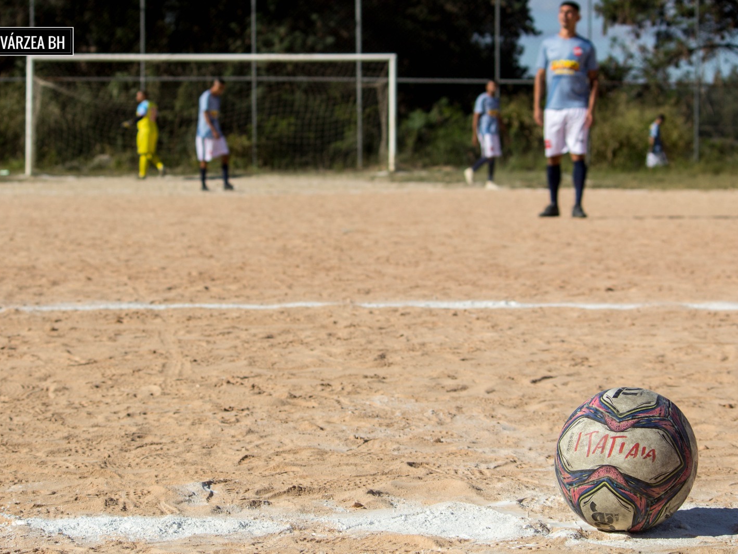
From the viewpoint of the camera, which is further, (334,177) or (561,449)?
(334,177)

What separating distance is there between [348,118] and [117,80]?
5.61 metres

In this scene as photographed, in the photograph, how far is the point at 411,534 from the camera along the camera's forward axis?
248 cm

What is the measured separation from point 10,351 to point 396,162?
1853 centimetres

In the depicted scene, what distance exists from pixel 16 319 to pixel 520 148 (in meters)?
19.3

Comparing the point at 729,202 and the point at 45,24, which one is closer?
the point at 729,202

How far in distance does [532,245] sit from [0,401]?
221 inches

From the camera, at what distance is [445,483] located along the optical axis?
2860 mm

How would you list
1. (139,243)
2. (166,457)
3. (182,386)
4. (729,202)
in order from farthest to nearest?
1. (729,202)
2. (139,243)
3. (182,386)
4. (166,457)

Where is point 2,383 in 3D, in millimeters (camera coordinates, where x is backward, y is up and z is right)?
(-3978, -454, -1557)

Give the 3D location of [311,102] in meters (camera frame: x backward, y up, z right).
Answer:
(-23.12, 4.31, -1.42)

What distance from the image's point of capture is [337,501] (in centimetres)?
272

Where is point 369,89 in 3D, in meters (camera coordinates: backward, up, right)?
(-22.84, 4.57, 0.00)

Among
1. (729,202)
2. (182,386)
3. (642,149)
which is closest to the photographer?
(182,386)

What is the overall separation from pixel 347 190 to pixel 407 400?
13.1 m

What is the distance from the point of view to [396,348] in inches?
185

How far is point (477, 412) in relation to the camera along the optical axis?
3.63 metres

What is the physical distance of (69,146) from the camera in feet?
73.7

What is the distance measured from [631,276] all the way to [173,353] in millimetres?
3703

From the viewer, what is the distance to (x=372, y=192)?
1603 cm

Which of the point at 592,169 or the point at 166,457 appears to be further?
the point at 592,169

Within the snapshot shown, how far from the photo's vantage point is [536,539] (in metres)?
2.46

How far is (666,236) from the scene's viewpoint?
9189 mm
